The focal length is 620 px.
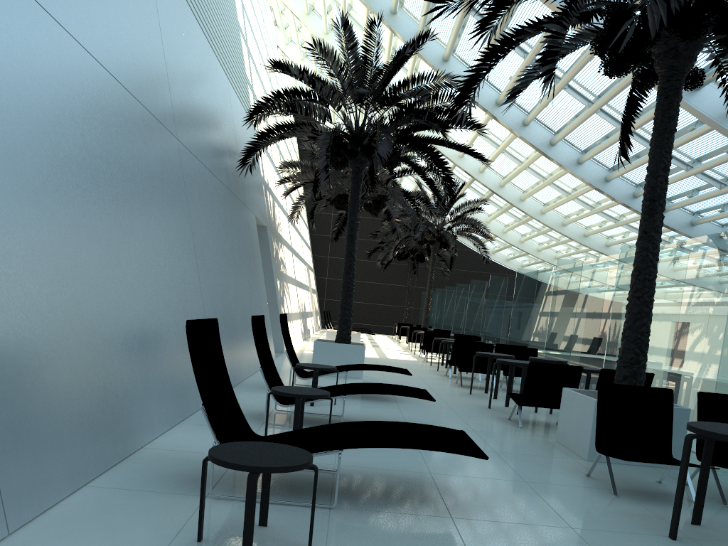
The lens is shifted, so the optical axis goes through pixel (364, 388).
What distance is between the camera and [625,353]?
268 inches

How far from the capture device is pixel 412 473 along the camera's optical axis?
5.24 m

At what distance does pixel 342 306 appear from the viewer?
12361mm

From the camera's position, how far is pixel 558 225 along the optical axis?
2400 cm

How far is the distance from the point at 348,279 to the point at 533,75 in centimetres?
520

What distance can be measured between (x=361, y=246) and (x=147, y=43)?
2987 cm

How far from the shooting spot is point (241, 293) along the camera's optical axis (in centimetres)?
1090

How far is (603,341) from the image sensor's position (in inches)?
412

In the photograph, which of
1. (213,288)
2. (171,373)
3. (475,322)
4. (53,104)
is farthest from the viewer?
(475,322)

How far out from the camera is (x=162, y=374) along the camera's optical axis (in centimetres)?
598

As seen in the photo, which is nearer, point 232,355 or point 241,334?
point 232,355

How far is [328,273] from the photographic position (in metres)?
36.5

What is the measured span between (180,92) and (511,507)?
275 inches

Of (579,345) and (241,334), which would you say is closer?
(241,334)

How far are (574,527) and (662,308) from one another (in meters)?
5.57

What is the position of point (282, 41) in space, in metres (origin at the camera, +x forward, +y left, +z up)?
(28.67, 3.76, 16.04)

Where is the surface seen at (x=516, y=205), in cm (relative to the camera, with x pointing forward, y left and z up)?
(2387, -587, 706)

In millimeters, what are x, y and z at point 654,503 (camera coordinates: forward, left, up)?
(5019, -2352, -934)

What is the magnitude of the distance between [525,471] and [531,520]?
146 cm

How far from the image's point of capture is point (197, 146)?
8.82 meters

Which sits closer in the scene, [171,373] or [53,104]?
[53,104]

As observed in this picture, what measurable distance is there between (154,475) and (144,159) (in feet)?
11.6

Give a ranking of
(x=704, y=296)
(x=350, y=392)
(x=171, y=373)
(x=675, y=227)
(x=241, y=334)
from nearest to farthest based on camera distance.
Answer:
(x=171, y=373)
(x=350, y=392)
(x=704, y=296)
(x=241, y=334)
(x=675, y=227)
